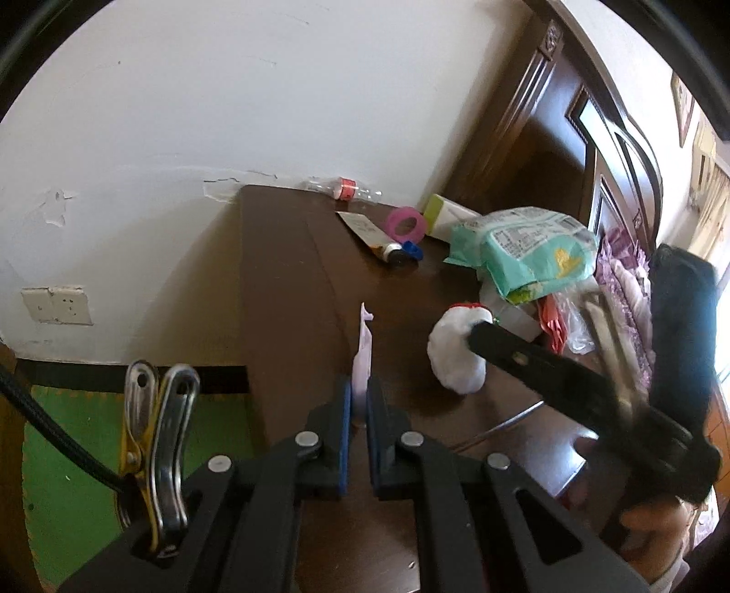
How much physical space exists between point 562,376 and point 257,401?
0.142m

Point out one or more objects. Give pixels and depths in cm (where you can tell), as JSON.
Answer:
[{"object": "small bottle", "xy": [342, 188], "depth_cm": 32.8}, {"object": "tube", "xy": [374, 232], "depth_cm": 29.3}, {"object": "dark wooden table", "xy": [292, 292], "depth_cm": 19.7}, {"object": "thin pale lilac scrap", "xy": [365, 351]}, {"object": "glove", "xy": [451, 365], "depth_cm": 16.2}]

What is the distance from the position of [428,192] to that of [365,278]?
249mm

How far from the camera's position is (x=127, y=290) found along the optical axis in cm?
33.4

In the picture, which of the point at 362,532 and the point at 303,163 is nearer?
the point at 362,532

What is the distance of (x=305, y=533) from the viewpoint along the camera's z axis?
0.091 meters

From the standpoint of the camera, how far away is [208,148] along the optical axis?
25.3 centimetres

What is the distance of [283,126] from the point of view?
0.268m

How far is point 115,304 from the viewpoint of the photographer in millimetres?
340

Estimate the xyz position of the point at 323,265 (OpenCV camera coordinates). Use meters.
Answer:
(-0.026, -0.038, 0.231)

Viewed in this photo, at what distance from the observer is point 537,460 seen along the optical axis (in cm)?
15.5

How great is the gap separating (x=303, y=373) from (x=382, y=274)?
0.132m

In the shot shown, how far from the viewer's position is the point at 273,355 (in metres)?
0.154

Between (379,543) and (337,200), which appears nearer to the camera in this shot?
(379,543)

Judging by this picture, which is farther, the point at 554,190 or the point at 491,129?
the point at 554,190

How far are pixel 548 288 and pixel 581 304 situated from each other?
0.074 m

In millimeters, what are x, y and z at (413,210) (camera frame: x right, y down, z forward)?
(64, -110, 285)

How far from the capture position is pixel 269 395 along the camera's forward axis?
0.136 metres
